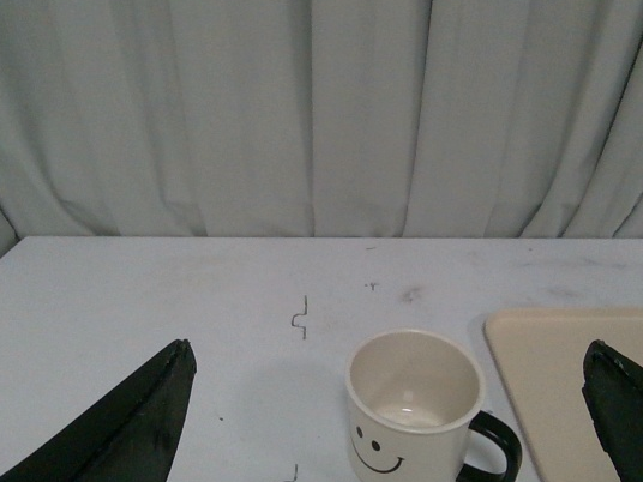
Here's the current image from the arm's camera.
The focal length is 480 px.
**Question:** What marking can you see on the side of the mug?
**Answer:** The mug has a black smiley face on its side.

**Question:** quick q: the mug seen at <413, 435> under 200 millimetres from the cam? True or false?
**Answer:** false

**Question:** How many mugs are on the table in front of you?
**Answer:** There is one mug on the table.

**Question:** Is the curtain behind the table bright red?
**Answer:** No, the curtain behind the table is light grey.

